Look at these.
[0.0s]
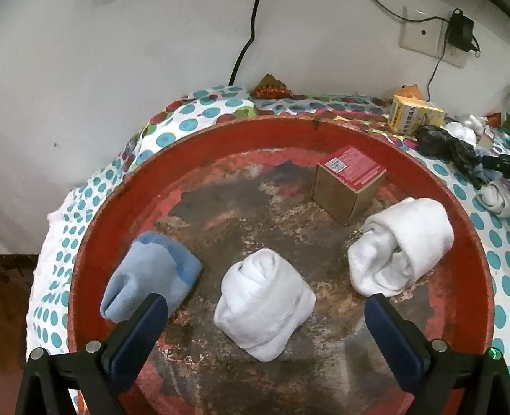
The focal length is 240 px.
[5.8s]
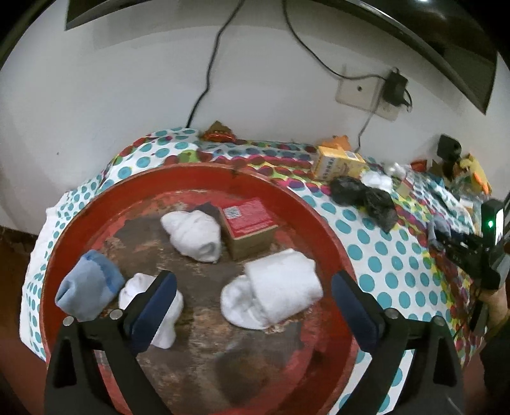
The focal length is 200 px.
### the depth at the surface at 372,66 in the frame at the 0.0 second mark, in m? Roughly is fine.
0.32 m.

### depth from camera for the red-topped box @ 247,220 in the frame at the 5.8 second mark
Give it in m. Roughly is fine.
0.18 m.

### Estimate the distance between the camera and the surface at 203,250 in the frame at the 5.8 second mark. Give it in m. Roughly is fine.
0.18 m.

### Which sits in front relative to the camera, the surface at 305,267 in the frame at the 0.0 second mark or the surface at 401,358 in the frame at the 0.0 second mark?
The surface at 401,358 in the frame at the 0.0 second mark.

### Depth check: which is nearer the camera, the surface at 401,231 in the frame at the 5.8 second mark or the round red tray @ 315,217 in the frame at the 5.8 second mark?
The round red tray @ 315,217 in the frame at the 5.8 second mark.

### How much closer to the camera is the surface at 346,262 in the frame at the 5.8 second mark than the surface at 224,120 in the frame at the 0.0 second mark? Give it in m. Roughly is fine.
0.12 m.

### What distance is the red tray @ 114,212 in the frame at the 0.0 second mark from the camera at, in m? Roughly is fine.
0.19 m.

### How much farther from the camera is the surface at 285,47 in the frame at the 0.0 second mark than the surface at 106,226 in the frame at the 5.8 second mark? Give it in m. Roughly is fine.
0.11 m.

